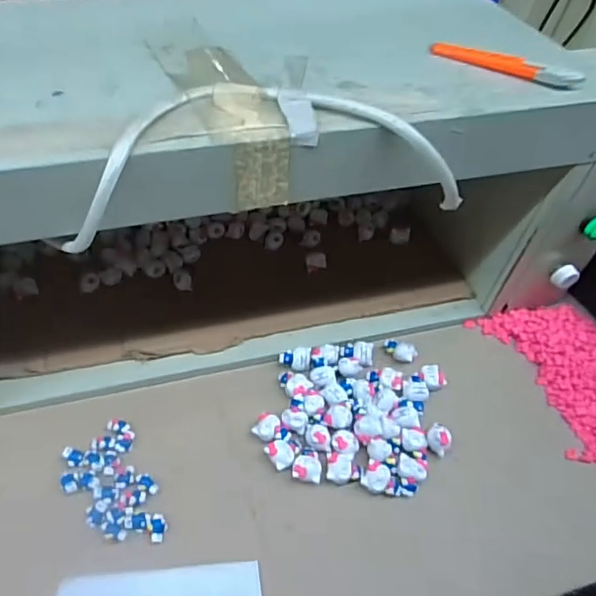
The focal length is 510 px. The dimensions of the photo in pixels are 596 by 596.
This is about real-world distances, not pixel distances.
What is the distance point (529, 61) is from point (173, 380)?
432 millimetres

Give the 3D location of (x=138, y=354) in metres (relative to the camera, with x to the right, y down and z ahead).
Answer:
(-0.168, 0.060, 0.523)

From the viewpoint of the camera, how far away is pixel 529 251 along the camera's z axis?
564mm

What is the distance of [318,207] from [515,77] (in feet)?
1.008

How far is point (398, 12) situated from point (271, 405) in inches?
15.85

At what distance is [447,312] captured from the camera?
0.622m

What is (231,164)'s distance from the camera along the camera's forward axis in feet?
1.179

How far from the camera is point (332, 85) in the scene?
0.411 meters

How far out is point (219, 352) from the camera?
0.551 meters

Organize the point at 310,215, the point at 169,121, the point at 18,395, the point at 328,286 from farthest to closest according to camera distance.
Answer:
1. the point at 310,215
2. the point at 328,286
3. the point at 18,395
4. the point at 169,121

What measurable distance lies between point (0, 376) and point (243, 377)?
0.821 ft

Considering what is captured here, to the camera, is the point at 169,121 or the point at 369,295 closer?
the point at 169,121

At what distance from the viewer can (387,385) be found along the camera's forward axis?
53.8cm

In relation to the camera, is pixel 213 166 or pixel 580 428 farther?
pixel 580 428

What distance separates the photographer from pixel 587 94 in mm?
434

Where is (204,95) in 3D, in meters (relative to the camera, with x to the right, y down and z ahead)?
(-0.070, -0.150, 0.377)

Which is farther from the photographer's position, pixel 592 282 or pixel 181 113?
pixel 592 282

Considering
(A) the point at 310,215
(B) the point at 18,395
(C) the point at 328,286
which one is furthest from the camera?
(A) the point at 310,215

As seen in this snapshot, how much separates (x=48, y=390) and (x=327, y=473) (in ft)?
0.937

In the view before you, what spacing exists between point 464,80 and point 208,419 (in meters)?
0.380

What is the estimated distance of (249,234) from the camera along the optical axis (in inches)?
25.88

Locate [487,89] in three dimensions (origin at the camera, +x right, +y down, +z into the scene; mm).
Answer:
(148, -165, 429)

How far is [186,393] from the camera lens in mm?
523
